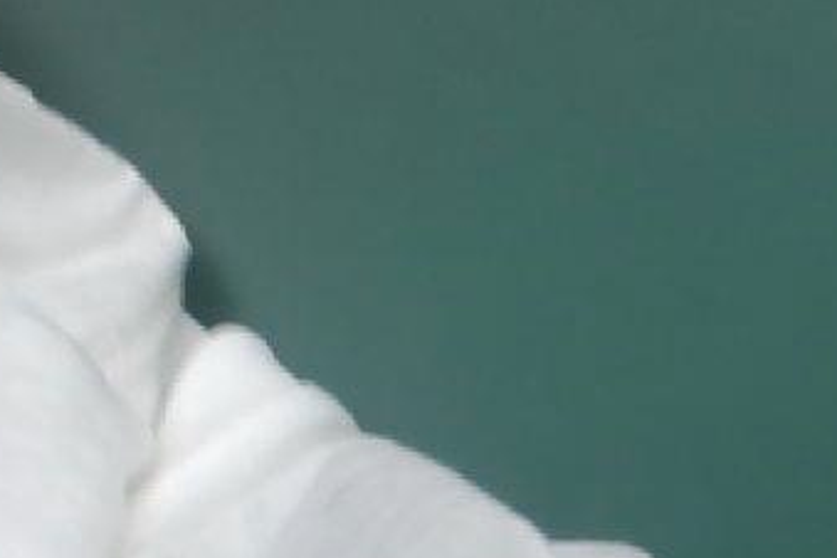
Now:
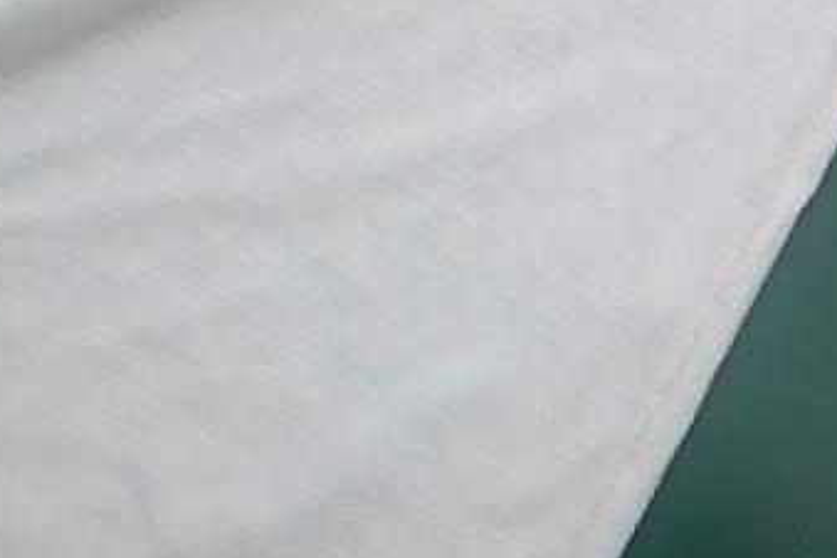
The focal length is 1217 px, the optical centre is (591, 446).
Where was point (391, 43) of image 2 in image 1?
out of view
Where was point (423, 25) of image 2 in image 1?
out of view
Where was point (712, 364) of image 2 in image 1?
out of view
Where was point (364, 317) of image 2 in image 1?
out of view
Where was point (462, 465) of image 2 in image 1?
out of view
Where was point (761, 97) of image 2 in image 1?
out of view
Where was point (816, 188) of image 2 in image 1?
out of view
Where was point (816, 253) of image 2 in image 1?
out of view
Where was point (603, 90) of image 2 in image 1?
out of view
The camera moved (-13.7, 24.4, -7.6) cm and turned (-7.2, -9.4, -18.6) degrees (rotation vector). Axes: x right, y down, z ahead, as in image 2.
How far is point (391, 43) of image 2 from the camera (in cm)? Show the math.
In image 1: out of view, so can't triangulate
Estimated depth ≈ 30.6 cm
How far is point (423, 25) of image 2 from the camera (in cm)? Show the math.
In image 1: out of view, so can't triangulate
Estimated depth ≈ 30.6 cm
